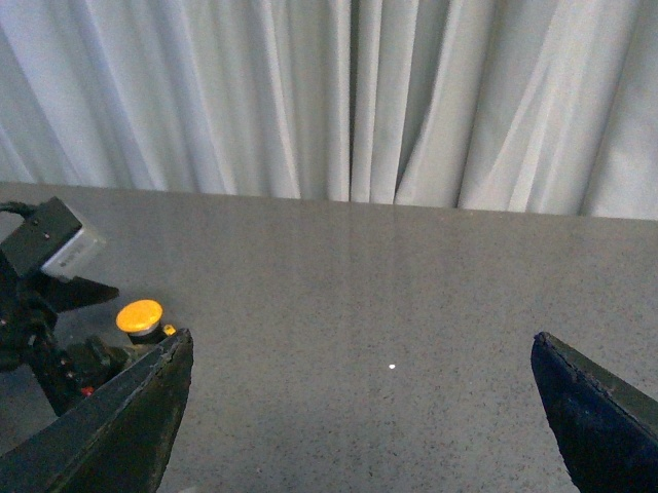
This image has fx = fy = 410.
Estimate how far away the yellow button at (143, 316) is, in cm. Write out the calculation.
True size ≈ 3.8 cm
Edge pixels: (117, 316), (160, 316)
Apparent size = 160 - 117 = 43 px
Depth = focal length * true size / apparent size = 410 * 3.8 / 43 = 36.2 cm
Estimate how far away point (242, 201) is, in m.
0.72
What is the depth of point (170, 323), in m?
0.46
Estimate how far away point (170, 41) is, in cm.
61.4
